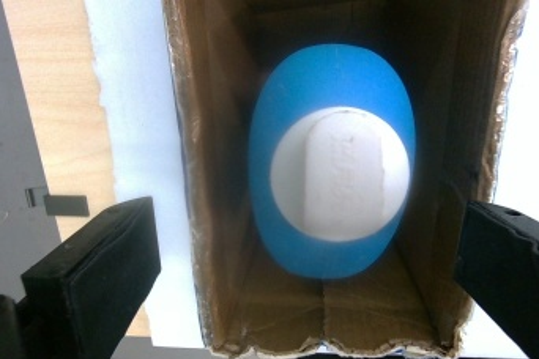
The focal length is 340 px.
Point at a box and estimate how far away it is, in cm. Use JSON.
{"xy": [380, 312], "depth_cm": 14.6}
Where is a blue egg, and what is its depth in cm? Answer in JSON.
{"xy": [333, 145], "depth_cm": 7.4}
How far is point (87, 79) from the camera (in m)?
0.292
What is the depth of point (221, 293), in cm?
14.2
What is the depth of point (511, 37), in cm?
9.5
